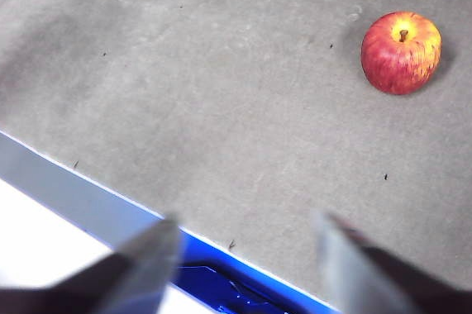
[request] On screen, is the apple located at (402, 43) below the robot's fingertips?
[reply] No.
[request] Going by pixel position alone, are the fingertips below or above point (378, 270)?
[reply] The fingertips appear above point (378, 270) in the picture.
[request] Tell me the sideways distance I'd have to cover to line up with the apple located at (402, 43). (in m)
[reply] Close to 0.136 m right.
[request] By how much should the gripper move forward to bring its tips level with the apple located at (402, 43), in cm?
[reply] Approx. 22.7 cm.
